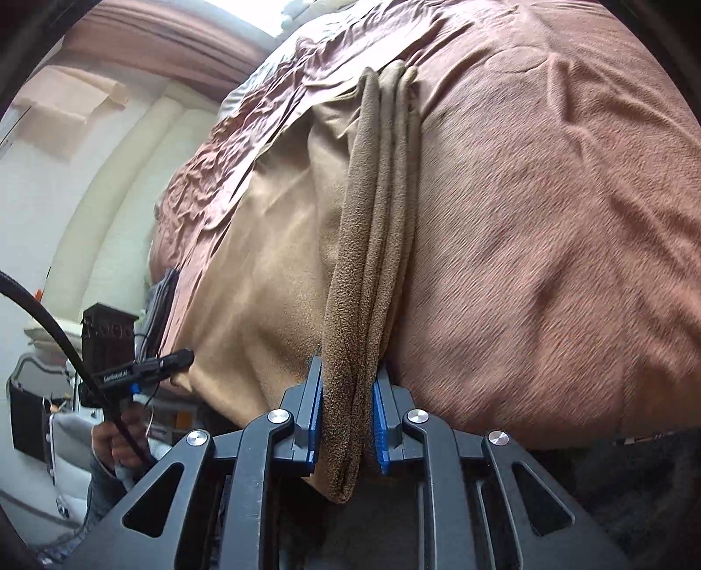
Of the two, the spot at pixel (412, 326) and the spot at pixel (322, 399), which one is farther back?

The spot at pixel (412, 326).

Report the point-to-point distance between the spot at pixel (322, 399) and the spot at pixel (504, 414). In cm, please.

7.7 centimetres.

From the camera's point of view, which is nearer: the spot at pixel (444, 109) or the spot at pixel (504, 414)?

The spot at pixel (504, 414).

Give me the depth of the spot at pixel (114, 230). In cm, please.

91.4 centimetres.

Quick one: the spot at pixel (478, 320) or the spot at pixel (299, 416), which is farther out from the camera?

The spot at pixel (478, 320).

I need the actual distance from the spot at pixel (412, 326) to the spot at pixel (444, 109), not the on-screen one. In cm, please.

15.9 centimetres.

